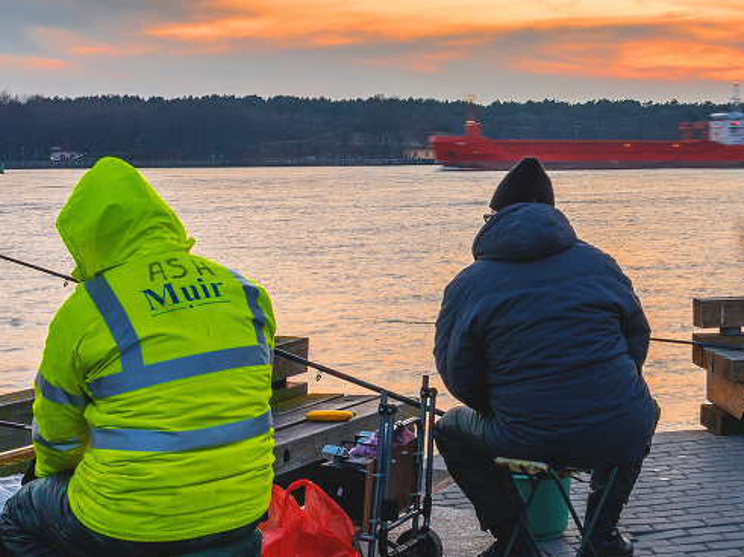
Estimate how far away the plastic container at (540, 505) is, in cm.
574.8
